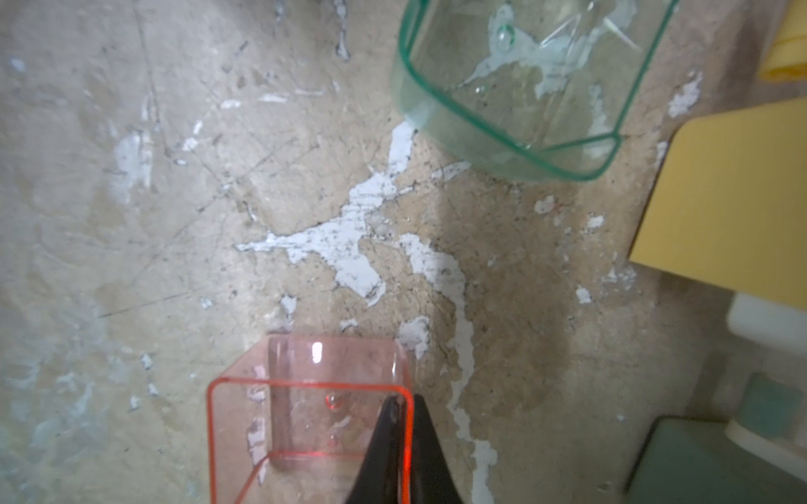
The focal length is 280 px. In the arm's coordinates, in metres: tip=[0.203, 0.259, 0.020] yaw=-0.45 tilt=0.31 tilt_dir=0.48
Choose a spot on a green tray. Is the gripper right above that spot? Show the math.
Green tray: pixel (515, 87)
Going straight down, the gripper lands at: (397, 386)
Offset right in the picture ≈ 0.038 m
Offset up in the picture ≈ 0.098 m
Picture right, in the arm's axes = (cos(yaw), sin(yaw)) = (cos(-0.45), sin(-0.45)) = (0.900, -0.435)
Picture up, in the arm's axes = (-sin(yaw), cos(yaw)) = (0.435, 0.900)
Move = offset right × picture right + offset up × picture up = 0.038 × (0.900, -0.435) + 0.098 × (0.435, 0.900) = (0.077, 0.072) m
Goal = tip + move = (0.203, 0.259) + (0.077, 0.072) = (0.280, 0.331) m
Length of the move = √(0.077² + 0.072²) = 0.105 m
Lined up (within 0.02 m)? 0.105 ≥ 0.02, so no
